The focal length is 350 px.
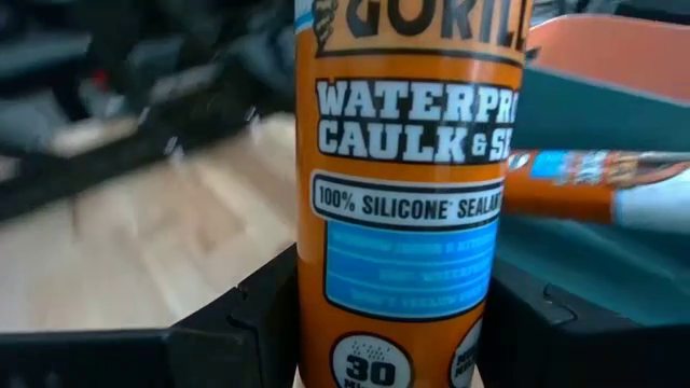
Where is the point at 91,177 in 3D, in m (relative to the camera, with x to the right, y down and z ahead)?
(-0.316, -0.020, 0.415)

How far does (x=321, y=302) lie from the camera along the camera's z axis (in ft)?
0.233

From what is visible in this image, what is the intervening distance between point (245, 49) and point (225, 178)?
184 millimetres

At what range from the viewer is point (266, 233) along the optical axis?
1.120 feet

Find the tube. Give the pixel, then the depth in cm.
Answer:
(408, 205), 6.1 cm

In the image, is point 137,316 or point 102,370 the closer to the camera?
point 102,370

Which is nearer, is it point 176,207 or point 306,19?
point 306,19

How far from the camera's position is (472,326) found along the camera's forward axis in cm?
7.1

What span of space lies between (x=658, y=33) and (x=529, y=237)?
10.93 inches

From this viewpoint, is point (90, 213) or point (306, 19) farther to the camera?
point (90, 213)

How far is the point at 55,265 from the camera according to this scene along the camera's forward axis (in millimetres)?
323

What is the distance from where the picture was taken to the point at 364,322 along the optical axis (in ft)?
0.219

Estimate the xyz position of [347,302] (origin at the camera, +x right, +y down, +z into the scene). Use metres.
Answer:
(-0.001, 0.021, 0.067)

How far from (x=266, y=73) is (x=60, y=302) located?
10.16 inches

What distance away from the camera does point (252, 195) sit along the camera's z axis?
0.387 meters

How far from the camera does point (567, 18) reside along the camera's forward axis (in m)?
0.408

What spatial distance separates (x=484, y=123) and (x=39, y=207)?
50.1cm

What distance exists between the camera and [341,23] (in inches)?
2.29
